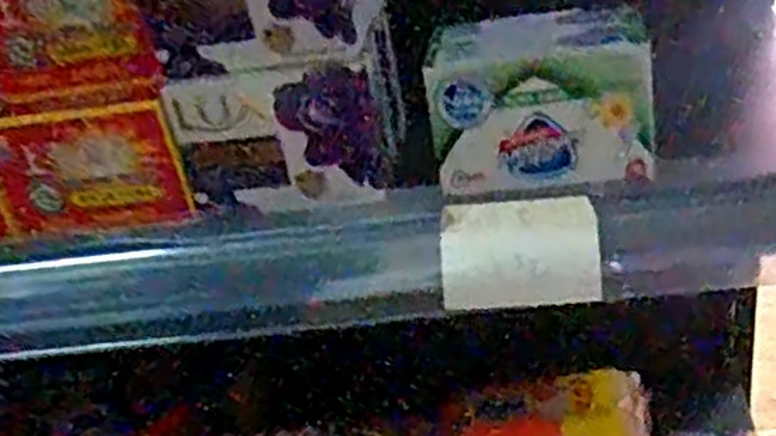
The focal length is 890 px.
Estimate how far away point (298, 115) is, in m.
0.388
